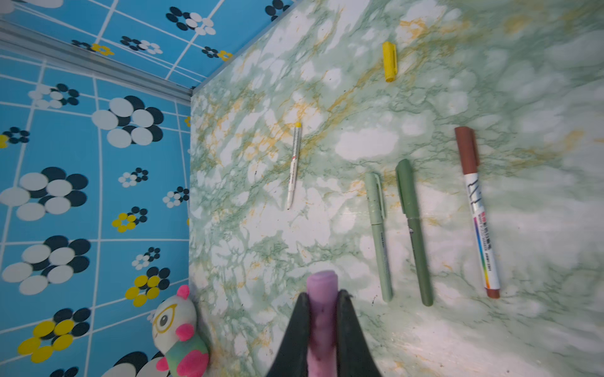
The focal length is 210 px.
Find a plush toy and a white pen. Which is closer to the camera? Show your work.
Plush toy: pixel (177, 339), depth ≈ 47.0 cm
White pen: pixel (299, 124), depth ≈ 32.9 cm
Depths: 32.9 < 47.0
Closer to the camera: white pen
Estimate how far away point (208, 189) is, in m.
0.530
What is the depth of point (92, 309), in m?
0.490
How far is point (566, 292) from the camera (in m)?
0.156
